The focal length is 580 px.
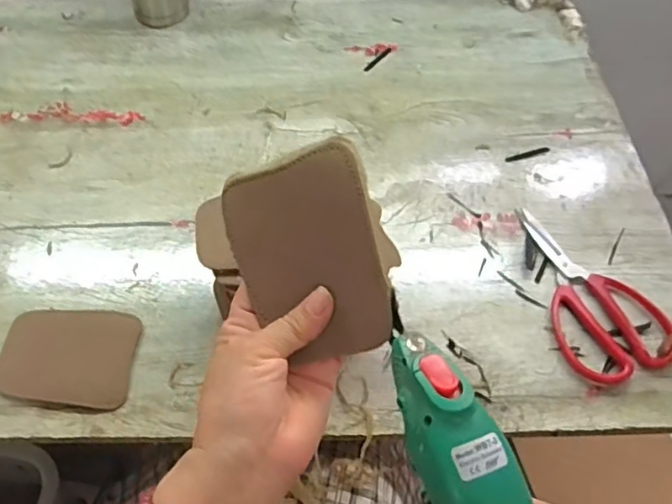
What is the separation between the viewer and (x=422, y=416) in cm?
28.6

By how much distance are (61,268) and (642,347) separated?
54.1 cm

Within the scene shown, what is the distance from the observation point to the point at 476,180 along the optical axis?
2.137 ft

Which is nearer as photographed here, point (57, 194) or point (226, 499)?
point (226, 499)

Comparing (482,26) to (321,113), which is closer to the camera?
(321,113)

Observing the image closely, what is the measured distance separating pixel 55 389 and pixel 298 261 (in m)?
0.28

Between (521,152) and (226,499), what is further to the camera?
(521,152)

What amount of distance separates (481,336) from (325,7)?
0.51 meters

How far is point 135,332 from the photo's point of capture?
1.643ft

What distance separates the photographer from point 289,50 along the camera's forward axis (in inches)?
29.58

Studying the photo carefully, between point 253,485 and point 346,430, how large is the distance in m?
0.20

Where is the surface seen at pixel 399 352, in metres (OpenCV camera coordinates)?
(0.032, 0.052, 0.303)

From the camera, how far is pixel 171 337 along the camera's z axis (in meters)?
0.51

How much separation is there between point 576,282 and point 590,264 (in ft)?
0.12

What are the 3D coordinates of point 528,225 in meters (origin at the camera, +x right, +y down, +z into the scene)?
(0.196, -0.026, 0.621)

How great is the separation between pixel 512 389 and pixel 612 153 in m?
0.33

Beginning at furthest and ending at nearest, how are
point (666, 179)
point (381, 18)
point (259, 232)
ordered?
point (666, 179), point (381, 18), point (259, 232)

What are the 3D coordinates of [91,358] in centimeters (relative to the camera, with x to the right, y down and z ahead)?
(-21.3, 9.2, 48.2)

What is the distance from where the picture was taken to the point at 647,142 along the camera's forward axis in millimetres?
1253

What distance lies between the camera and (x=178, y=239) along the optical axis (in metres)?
0.57

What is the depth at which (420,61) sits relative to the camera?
756mm

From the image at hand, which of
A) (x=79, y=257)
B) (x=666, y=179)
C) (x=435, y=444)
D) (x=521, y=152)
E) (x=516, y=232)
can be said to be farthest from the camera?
(x=666, y=179)

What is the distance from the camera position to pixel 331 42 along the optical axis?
766 millimetres
